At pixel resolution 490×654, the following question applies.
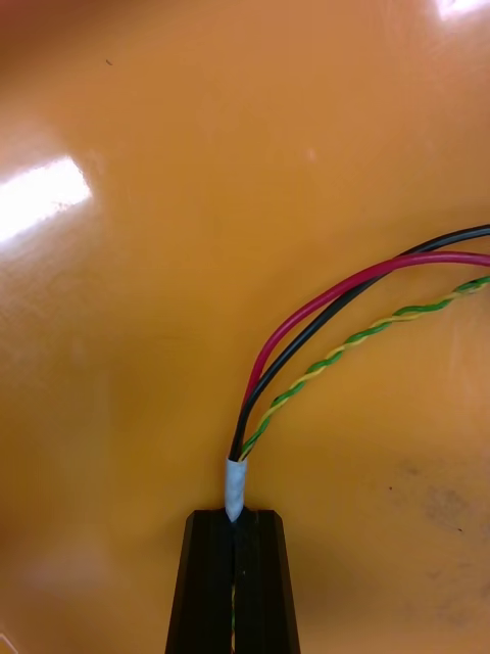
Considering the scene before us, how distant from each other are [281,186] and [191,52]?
0.03m

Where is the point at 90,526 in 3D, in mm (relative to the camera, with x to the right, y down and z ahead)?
(-38, 52, 103)

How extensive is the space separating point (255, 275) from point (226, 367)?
21 mm

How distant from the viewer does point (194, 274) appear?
80 millimetres

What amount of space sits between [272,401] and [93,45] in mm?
75

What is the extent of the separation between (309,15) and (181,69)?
0.074 ft

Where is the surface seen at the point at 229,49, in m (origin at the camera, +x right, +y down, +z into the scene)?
(-0.001, -0.047, 0.067)

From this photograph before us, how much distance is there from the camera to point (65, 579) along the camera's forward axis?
4.33 inches

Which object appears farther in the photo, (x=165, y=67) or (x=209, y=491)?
(x=209, y=491)

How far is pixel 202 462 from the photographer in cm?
9.5

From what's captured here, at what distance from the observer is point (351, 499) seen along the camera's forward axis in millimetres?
96

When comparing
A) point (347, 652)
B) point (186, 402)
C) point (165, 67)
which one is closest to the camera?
point (165, 67)

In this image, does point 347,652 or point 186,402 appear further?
point 347,652

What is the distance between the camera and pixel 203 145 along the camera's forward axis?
72 millimetres

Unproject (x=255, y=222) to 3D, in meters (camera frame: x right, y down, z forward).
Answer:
(0.004, -0.020, 0.076)

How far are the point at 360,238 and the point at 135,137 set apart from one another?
4.5 cm

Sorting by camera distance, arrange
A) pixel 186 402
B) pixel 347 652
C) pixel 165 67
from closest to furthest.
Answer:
pixel 165 67 < pixel 186 402 < pixel 347 652

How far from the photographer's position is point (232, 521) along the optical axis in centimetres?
9.6

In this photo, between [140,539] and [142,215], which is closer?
[142,215]

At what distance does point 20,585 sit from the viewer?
0.11 metres

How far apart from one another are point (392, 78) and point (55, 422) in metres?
0.10

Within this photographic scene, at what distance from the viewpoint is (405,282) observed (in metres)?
0.08

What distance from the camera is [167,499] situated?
99mm
